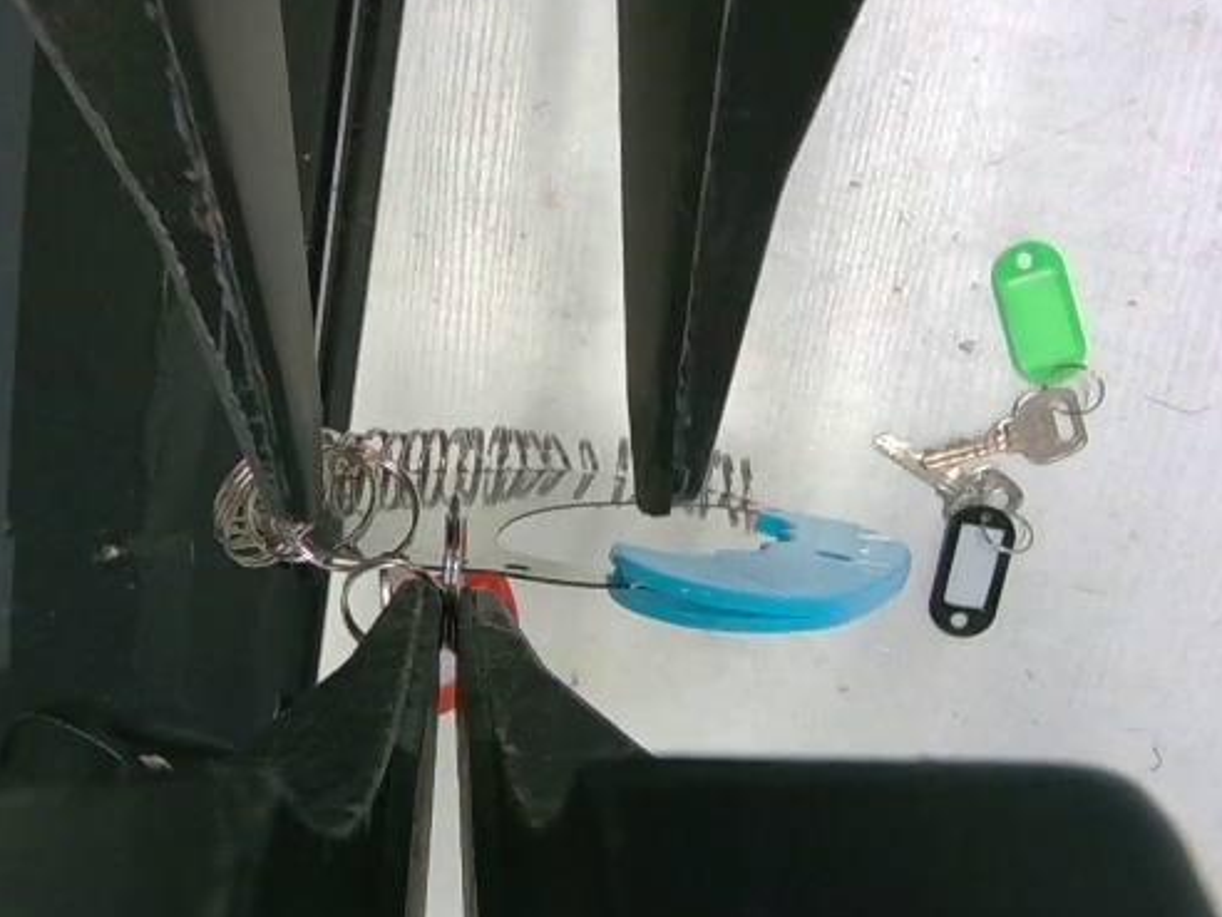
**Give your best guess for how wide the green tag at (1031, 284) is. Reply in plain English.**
To grasp the green tag at (1031, 284), the gripper must open about 23 millimeters.

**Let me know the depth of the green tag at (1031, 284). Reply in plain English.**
The camera's distance to the green tag at (1031, 284) comes out to 330 millimeters.

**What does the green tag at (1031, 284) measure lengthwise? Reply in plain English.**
Measured along its longest side, the green tag at (1031, 284) is about 48 millimeters.

